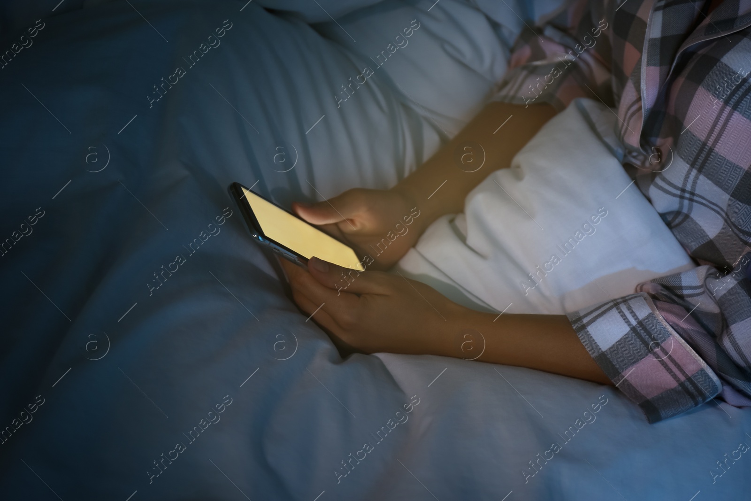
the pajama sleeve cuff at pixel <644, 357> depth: 503 millimetres
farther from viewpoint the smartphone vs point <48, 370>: the smartphone
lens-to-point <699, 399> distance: 483 millimetres
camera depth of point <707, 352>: 494 millimetres
